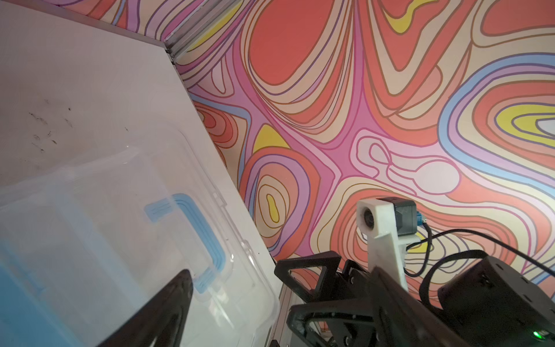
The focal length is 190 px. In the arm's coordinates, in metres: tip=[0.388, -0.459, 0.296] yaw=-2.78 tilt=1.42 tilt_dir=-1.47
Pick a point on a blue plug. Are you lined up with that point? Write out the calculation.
Blue plug: pixel (418, 217)
Spot straight below the gripper: (33, 339)
Offset right in the image ~ 0.124 m
Offset up in the image ~ 0.073 m
Image right, in the arm's axes = (cos(yaw), sin(yaw)) = (cos(-2.78), sin(-2.78)) = (-0.935, -0.354)
Image up, in the arm's axes = (-sin(yaw), cos(yaw)) = (0.354, -0.935)
Move = offset right * image right + offset up * image up = 0.124 * (-0.935, -0.354) + 0.073 * (0.354, -0.935) = (-0.090, -0.112) m
New position = tip + move = (0.388, -0.459) + (-0.090, -0.112) = (0.298, -0.571) m
Distance to move = sqrt((-0.090)**2 + (-0.112)**2) = 0.144 m
Lined up (within 0.02 m)? 0.144 >= 0.02, so no
